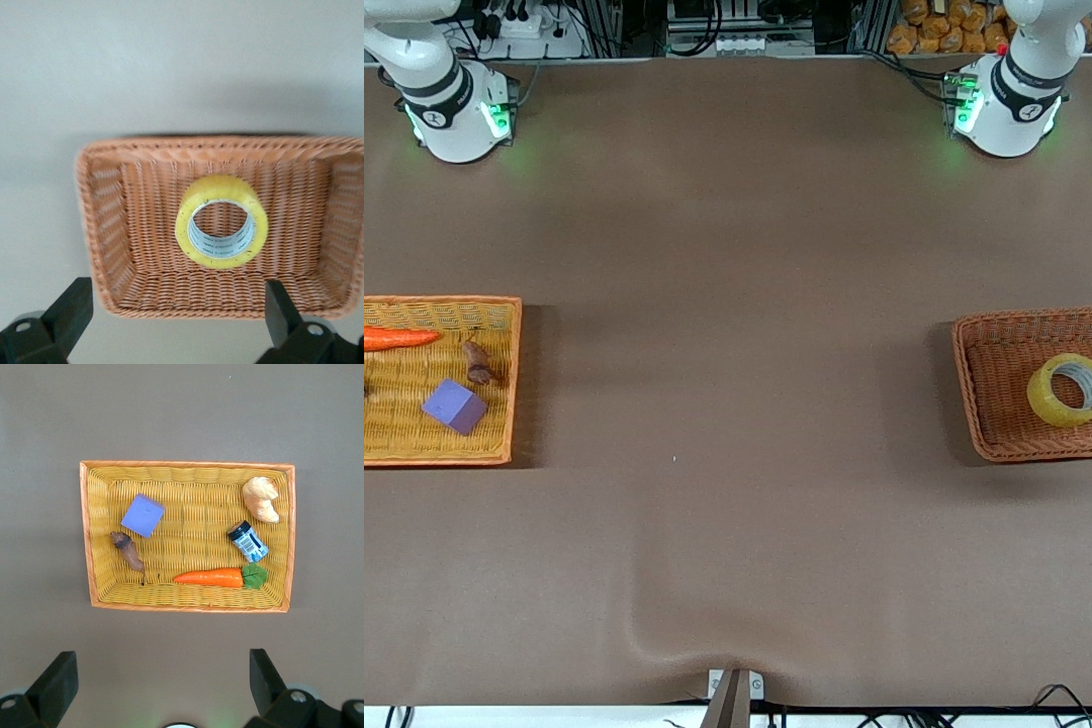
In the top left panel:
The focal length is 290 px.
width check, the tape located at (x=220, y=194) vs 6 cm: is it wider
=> Yep.
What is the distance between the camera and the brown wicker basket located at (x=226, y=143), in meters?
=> Approx. 0.311 m.
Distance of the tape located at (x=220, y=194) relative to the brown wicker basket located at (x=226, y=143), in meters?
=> Approx. 0.064 m.
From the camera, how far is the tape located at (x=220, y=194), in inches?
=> Approx. 13.5 in.
